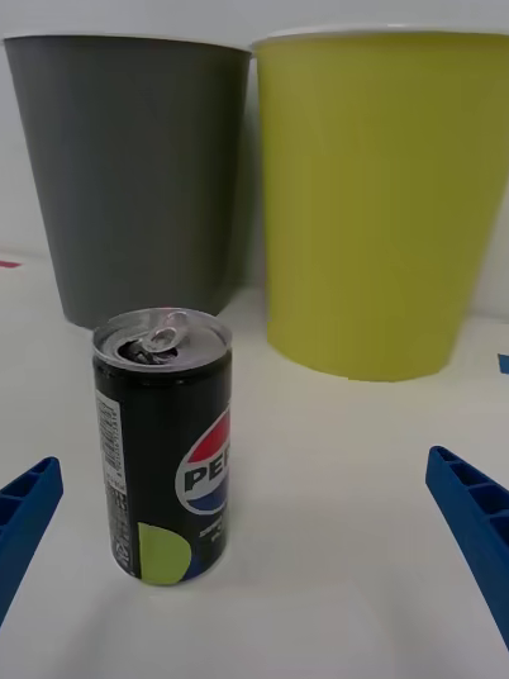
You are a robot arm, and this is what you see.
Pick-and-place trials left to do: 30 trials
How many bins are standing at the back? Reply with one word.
Two

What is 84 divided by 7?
It is 12.

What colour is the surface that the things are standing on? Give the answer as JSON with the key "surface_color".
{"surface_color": "white"}

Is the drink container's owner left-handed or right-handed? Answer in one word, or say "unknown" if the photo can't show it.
Unknown

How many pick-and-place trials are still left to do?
There are 30 trials left to do.

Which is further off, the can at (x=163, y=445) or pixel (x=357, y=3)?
Pixel (x=357, y=3)

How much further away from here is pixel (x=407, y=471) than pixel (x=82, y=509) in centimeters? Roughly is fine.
4 centimetres

